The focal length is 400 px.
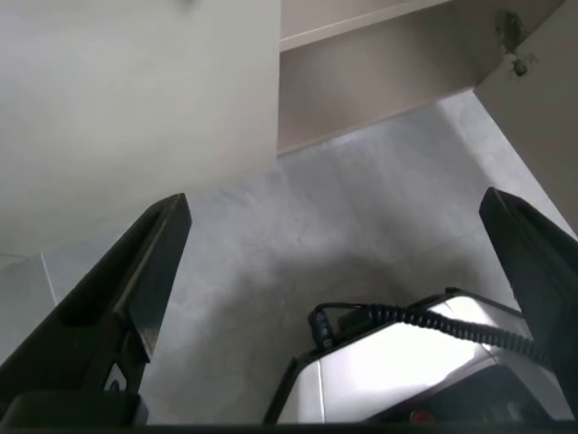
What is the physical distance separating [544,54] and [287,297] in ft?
1.808

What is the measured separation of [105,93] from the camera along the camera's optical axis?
0.970 ft

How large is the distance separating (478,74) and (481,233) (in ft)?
1.003

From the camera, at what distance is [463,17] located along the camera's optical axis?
2.129 feet

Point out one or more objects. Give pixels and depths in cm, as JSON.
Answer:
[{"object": "grey floor", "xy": [322, 229], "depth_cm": 74.8}]

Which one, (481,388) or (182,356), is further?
(182,356)

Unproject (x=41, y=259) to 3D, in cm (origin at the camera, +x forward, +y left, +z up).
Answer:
(69.8, 43.1, -7.5)

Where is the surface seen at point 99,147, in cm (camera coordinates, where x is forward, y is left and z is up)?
(36.9, 17.5, 6.4)

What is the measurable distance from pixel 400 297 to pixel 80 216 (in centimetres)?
55.3

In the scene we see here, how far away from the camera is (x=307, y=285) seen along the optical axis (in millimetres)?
730

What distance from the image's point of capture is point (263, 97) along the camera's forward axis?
0.402 metres

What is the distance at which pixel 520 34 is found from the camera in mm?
541

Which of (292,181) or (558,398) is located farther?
(292,181)

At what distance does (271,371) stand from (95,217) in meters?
0.394

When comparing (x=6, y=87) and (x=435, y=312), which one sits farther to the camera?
(x=435, y=312)

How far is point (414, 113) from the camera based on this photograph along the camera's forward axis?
799mm

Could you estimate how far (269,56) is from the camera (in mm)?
336

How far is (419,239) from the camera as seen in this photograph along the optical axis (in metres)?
0.759
